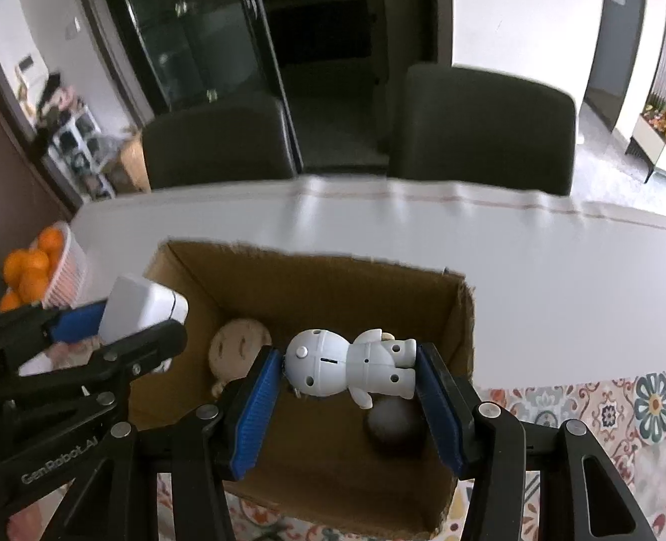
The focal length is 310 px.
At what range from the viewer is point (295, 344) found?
0.368 feet

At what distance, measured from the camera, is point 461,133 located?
51.9 centimetres

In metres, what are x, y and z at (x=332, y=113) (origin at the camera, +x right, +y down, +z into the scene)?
(-0.012, -1.075, 1.931)

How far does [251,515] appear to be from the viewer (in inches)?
8.91

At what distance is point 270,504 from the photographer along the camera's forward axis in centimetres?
11.6

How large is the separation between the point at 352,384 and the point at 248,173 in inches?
19.59

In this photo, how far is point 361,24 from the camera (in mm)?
2165

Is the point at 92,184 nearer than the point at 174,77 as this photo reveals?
No

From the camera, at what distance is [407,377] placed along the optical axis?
0.10m

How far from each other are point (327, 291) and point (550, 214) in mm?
376

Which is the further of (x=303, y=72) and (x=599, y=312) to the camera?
(x=303, y=72)

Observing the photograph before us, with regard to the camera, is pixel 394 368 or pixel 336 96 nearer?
pixel 394 368

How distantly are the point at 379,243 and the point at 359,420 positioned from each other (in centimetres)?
21.7

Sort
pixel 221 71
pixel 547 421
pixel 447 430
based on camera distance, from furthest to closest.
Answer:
pixel 221 71, pixel 547 421, pixel 447 430

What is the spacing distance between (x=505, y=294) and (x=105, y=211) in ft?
2.57

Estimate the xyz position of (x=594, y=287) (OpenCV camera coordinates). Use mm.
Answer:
(341, 22, 297)

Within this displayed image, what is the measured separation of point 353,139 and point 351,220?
1.49 meters

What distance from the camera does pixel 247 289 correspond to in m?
0.24

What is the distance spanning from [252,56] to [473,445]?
1.49 metres

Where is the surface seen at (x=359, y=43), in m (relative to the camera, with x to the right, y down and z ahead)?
(0.225, -2.145, 2.333)

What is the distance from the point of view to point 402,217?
406 millimetres

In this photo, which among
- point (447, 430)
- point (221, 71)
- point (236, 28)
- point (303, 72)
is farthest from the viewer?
point (303, 72)

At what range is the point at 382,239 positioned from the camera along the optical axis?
1.283ft
